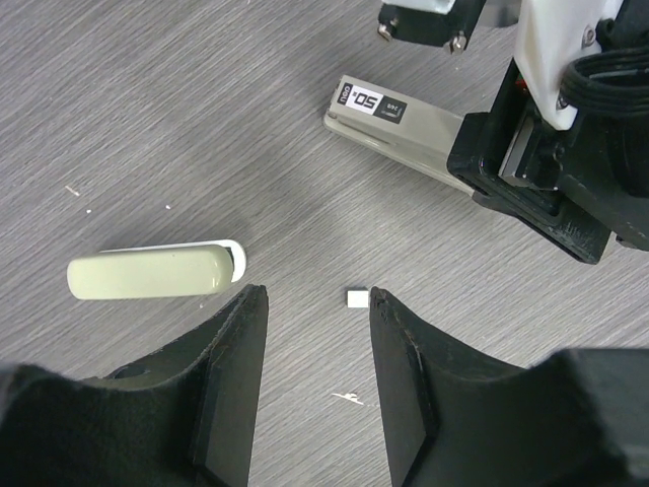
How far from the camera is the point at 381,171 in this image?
0.899ft

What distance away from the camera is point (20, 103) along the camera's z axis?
0.268 metres

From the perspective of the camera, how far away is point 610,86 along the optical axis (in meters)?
0.114

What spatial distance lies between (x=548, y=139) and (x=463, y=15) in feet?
0.152

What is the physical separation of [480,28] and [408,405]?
0.882ft

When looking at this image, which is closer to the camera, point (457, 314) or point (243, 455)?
point (243, 455)

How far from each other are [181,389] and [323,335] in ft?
0.756

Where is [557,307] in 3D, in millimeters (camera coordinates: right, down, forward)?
(167, 45, 284)

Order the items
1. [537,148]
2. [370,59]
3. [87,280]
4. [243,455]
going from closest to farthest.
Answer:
1. [243,455]
2. [537,148]
3. [87,280]
4. [370,59]

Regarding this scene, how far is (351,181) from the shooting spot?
274 mm

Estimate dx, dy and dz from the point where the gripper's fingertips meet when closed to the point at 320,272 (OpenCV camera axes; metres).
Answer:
(0.000, 0.001, 0.131)

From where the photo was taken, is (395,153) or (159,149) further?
(159,149)

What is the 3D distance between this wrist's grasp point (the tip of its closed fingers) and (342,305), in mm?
137

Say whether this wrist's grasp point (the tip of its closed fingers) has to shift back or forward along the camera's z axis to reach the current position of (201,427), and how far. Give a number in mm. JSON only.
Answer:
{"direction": "back", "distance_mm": 81}

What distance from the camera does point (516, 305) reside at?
0.930 ft

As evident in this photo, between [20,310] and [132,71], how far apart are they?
7.37 inches

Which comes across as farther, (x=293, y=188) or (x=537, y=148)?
(x=293, y=188)

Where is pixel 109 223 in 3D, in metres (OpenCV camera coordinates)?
(-0.151, -0.015, 0.276)

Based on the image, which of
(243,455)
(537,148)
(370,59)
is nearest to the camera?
(243,455)

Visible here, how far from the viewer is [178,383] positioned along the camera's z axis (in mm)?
62

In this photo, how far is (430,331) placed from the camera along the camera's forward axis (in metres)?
0.098

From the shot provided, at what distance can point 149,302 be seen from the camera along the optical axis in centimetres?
28.2

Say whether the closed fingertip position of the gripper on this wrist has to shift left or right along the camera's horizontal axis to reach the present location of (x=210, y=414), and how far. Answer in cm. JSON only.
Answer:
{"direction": "left", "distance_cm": 1.8}

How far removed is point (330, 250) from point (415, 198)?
69 mm

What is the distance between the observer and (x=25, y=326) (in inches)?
11.15

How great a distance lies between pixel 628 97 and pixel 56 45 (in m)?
0.321

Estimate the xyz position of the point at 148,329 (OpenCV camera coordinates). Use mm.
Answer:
(-127, 60, 284)
